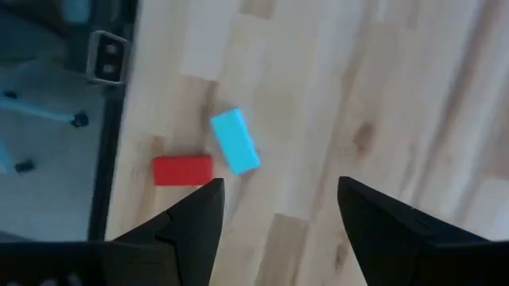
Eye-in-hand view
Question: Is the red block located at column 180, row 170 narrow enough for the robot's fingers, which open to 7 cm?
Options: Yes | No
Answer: Yes

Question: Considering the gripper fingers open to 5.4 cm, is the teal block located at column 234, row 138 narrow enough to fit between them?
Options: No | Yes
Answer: Yes

